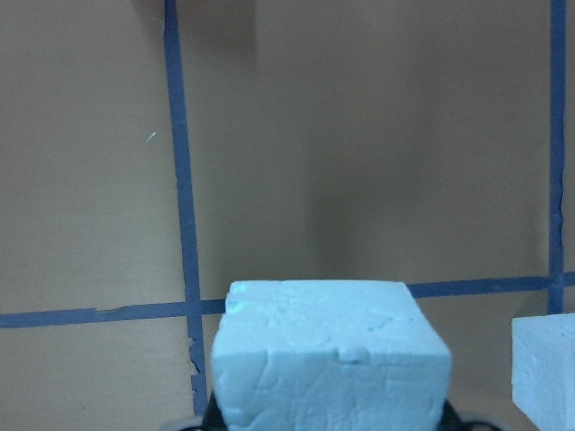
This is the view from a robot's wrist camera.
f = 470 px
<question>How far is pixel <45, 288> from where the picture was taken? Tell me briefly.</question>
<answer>Roughly 305 millimeters.</answer>
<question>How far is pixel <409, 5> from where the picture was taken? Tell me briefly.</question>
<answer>Roughly 293 millimeters.</answer>
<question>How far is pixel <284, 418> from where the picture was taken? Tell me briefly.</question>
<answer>Roughly 115 millimeters.</answer>
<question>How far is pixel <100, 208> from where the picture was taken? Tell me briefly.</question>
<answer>Roughly 301 millimeters.</answer>
